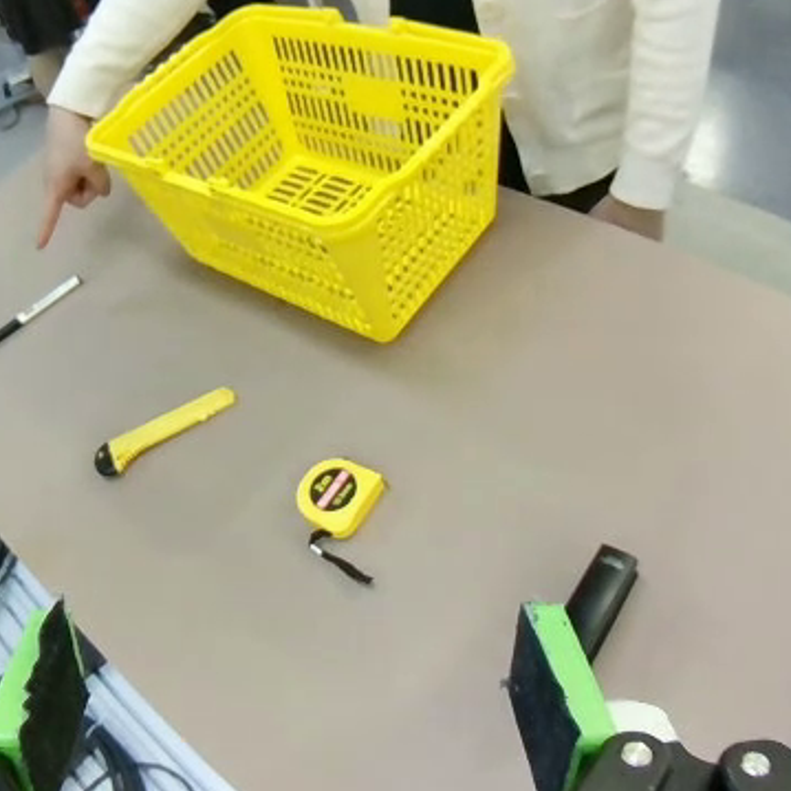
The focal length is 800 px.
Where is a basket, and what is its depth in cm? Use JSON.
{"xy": [313, 150], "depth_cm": 90.8}
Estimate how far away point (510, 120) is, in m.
0.834
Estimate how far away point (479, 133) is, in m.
0.639
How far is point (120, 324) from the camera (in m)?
0.857
